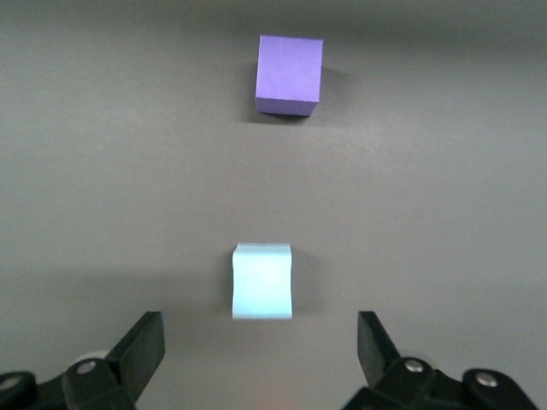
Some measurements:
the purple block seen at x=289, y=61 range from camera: 32.2 cm
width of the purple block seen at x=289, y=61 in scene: 6.1 cm
